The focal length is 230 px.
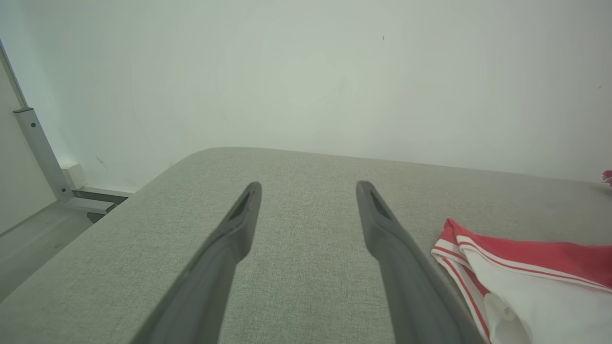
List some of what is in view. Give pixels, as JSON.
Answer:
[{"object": "grey floor", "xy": [28, 249]}, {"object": "grey metal post", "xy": [40, 153]}]

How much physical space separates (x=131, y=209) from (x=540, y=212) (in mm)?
603

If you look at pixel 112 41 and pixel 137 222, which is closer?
pixel 137 222

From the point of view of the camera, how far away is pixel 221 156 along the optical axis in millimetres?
483

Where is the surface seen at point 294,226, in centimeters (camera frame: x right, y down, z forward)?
(-1.4, 5.5, 28.9)

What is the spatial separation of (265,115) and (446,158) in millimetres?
524

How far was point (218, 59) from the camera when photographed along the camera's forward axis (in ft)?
1.95

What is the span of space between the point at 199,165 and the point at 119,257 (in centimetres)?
22.8

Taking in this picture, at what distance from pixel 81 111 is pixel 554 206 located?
1.19 meters

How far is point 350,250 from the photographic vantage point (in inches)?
10.27

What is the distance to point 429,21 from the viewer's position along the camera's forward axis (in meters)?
0.51

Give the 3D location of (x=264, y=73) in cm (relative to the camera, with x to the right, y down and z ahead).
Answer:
(-10.8, -27.9, 59.8)

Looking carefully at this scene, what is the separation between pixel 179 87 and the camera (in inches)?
24.96

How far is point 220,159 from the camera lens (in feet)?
1.54

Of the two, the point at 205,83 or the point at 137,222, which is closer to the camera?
the point at 137,222

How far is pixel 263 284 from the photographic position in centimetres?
22.5

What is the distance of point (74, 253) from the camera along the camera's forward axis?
25.8cm

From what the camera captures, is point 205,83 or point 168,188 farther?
point 205,83
